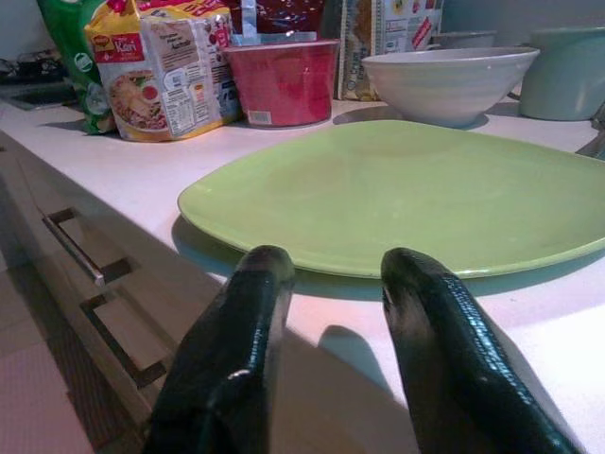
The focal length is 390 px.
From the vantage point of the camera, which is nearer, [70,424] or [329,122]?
[329,122]

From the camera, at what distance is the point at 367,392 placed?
0.112 meters

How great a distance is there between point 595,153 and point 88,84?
48.4cm

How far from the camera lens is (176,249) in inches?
7.47

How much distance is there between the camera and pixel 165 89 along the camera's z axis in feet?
1.229

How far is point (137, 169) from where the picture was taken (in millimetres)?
320

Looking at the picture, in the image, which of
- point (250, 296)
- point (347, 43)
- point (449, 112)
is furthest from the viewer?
point (347, 43)

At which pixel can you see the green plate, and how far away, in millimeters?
(416, 190), 230 millimeters

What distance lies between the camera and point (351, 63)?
1.750 ft

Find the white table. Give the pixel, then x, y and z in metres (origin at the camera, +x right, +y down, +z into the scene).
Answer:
[123, 180], at (-0.140, -0.037, 0.297)

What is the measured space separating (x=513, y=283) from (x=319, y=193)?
120 mm

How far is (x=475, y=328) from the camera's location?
0.209 ft

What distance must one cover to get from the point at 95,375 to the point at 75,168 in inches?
36.06

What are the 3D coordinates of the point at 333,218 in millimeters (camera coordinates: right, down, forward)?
(17, -5, 209)

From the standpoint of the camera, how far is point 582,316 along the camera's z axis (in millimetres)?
126

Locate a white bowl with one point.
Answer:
(450, 83)

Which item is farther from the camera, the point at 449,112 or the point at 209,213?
the point at 449,112

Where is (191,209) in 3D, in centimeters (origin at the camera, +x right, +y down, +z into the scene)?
(-5.5, -0.9, 18.9)

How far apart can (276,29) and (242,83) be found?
0.118 m

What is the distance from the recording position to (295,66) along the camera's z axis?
1.269ft
